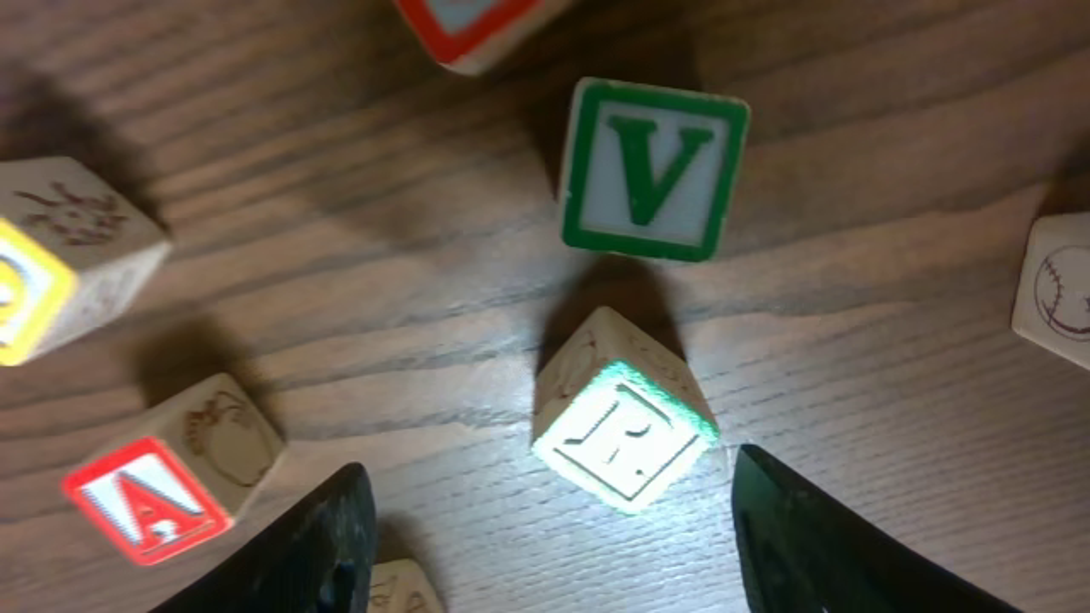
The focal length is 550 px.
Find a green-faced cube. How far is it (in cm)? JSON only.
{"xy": [625, 428], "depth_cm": 11.5}
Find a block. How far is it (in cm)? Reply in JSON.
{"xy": [164, 487], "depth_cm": 12.5}
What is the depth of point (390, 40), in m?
0.12
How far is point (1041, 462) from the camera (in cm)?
15.1
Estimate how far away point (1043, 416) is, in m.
0.15
